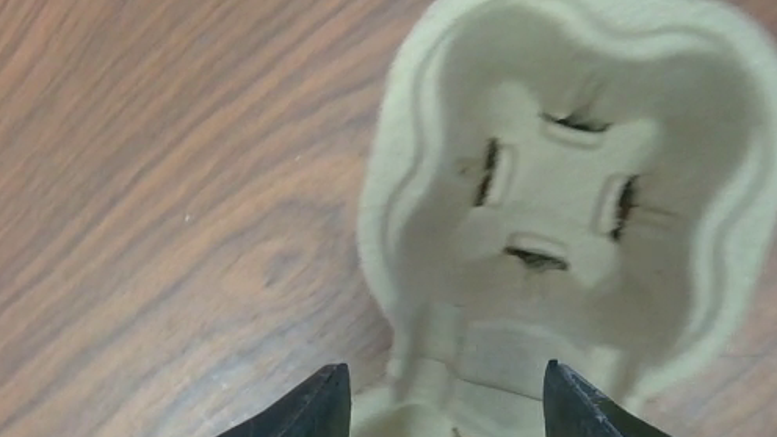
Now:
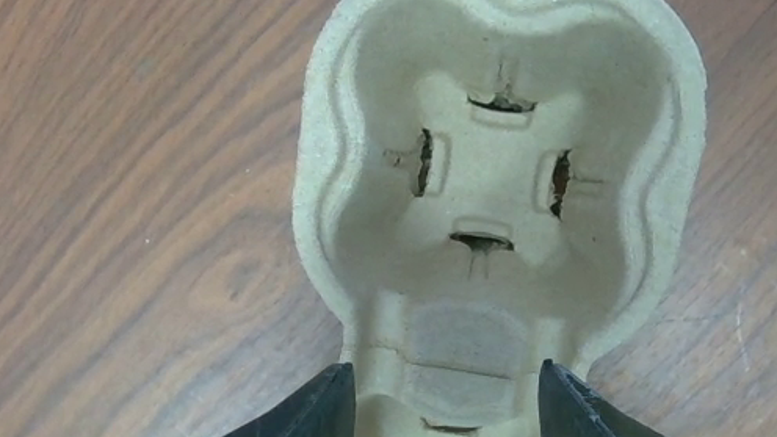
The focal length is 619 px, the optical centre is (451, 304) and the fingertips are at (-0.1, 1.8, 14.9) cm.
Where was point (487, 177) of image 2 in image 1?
[550, 194]
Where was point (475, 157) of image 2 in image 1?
[540, 172]
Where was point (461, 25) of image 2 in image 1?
[553, 40]
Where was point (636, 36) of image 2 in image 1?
[734, 73]
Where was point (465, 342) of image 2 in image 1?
[515, 362]
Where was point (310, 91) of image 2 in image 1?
[394, 91]
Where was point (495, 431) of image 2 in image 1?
out of view
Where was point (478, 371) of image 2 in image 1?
[526, 394]
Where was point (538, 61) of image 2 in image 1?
[624, 85]
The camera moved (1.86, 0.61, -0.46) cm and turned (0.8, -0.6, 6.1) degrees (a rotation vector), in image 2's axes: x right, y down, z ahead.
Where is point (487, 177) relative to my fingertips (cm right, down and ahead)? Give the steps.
Match in image 1: (550, 194)
Lens distortion: small
With the camera's turn undone = (550, 194) rotated by (-0.8, 0.6, -6.1) degrees = (545, 192)
Shift in x = 545 - 487 = 58 px
Pixels from centre = 545 - 451 = 94 px
Depth = (focal length × move right - pixels from centre × move ahead) / shift = (619 × 1.86 - 94 × (-0.46)) / 58 = (1151.34 - (-43.24)) / 58 = 1194.58 / 58 = 20.6 cm
Right of the camera = (x - centre x) × depth / focal length = (487 - 451) × 20.6 / 619 = 1.2 cm
Down from the camera = (y - centre y) × depth / focal length = (177 - 304) × 20.6 / 619 = -4.2 cm
Offset = (right, down, depth) - fingertips = (1.2, -4.2, 20.6) - (-0.1, 1.8, 14.9) = (1.3, -6.0, 5.7) cm
Is that point where the fingertips would close? no
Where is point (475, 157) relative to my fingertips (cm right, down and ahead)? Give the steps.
Match in image 1: (540, 172)
Lens distortion: small
With the camera's turn undone = (540, 172) rotated by (-0.8, 0.6, -6.1) degrees = (532, 172)
Shift in x = 532 - 475 = 57 px
Pixels from centre = 532 - 451 = 81 px
Depth = (focal length × move right - pixels from centre × move ahead) / shift = (619 × 1.86 - 81 × (-0.46)) / 57 = (1151.34 - (-37.26)) / 57 = 1188.6 / 57 = 20.9 cm
Right of the camera = (x - centre x) × depth / focal length = (475 - 451) × 20.9 / 619 = 0.8 cm
Down from the camera = (y - centre y) × depth / focal length = (157 - 304) × 20.9 / 619 = -5.0 cm
Offset = (right, down, depth) - fingertips = (0.8, -5.0, 20.9) - (-0.1, 1.8, 14.9) = (0.9, -6.8, 6.0) cm
Is that point where the fingertips would close? no
